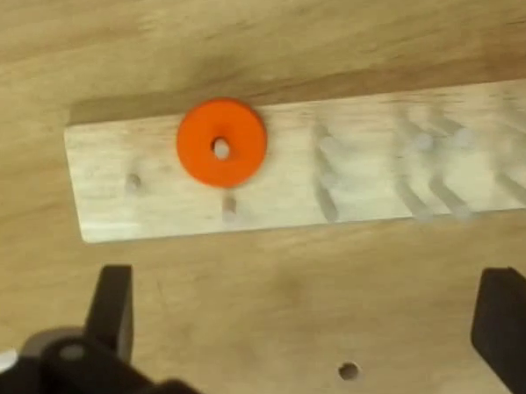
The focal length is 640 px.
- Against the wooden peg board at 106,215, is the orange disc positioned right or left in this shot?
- right
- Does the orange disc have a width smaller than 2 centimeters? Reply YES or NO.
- NO
